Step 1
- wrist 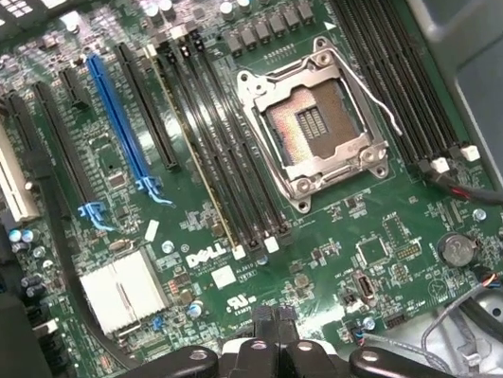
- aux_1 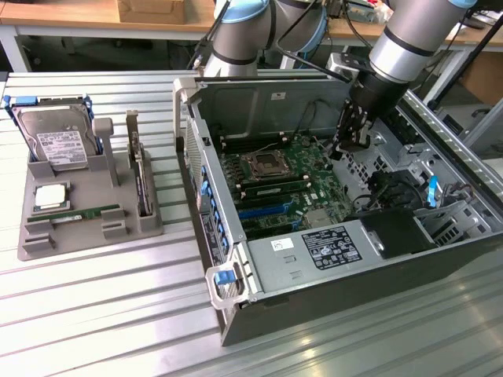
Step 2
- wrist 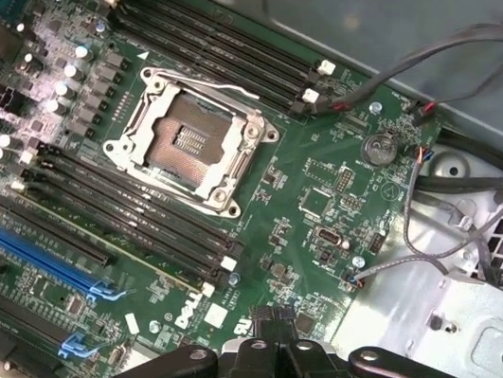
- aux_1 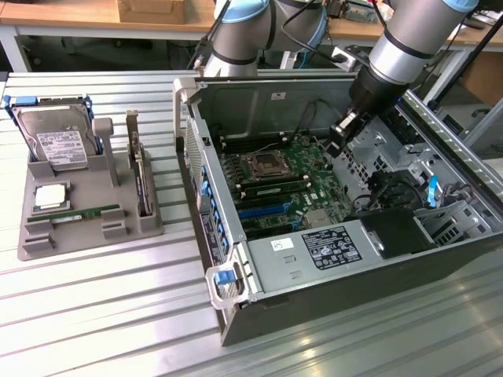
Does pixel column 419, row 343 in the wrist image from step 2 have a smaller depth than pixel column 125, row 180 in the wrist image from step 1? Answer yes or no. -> Yes
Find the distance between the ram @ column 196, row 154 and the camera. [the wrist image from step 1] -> 9.3 inches
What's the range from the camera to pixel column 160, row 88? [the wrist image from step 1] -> 10.0 inches
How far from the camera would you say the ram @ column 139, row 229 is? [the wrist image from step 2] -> 9.6 inches
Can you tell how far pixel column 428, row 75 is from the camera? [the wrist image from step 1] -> 9.7 inches
